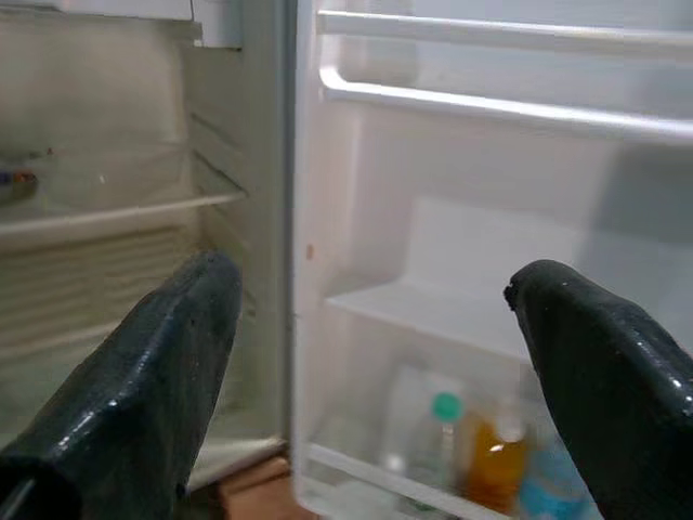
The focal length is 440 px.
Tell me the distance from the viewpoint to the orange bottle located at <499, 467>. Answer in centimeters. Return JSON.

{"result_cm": 46.1}

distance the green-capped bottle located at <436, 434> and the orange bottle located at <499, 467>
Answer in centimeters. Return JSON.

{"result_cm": 7.3}

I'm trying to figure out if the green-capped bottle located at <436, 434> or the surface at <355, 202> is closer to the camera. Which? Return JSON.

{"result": "surface at <355, 202>"}

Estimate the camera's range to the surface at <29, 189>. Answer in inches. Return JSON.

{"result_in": 19.5}

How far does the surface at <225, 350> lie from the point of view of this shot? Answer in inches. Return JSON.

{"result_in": 3.6}

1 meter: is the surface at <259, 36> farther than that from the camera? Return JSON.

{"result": false}

